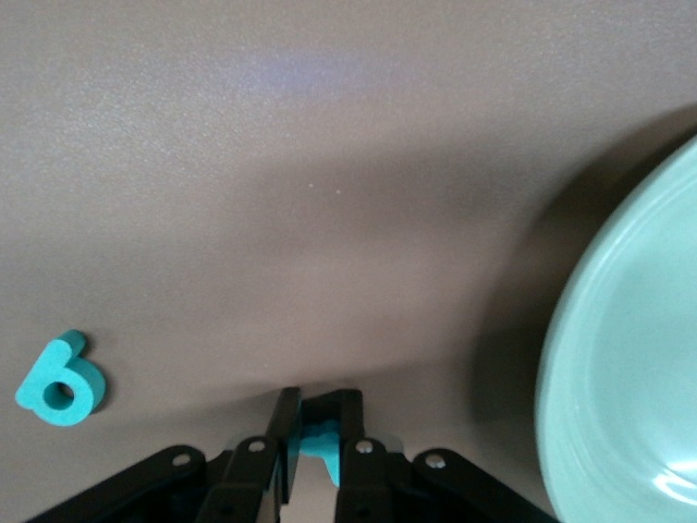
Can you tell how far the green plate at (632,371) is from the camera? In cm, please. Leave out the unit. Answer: 14.8
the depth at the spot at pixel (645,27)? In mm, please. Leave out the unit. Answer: 127
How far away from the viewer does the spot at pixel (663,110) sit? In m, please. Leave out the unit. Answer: 0.132
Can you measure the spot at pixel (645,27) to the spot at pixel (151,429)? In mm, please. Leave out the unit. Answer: 217
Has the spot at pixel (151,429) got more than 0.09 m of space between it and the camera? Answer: Yes.
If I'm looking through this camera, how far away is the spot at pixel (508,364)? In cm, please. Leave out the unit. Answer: 15.3
